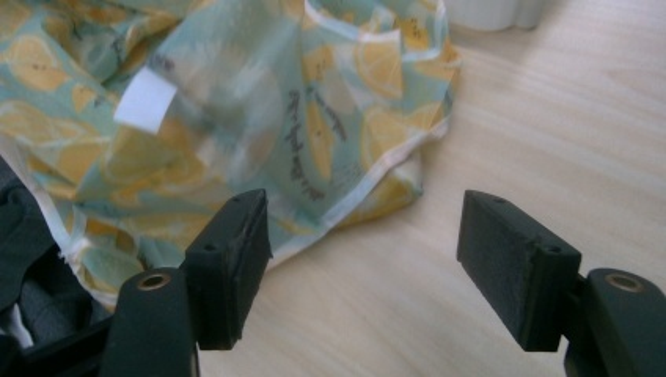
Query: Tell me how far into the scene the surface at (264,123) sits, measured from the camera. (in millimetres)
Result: 160 mm
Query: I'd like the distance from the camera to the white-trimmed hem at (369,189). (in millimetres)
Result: 161 mm
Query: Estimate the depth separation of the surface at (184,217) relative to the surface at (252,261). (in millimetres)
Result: 97 mm
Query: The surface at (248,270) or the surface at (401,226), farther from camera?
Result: the surface at (401,226)
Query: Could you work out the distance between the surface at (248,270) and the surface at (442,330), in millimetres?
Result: 102 mm
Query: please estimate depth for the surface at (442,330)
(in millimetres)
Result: 145 mm
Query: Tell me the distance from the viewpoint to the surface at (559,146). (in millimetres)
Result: 172 mm
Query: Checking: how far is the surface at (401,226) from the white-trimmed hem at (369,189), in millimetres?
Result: 27 mm
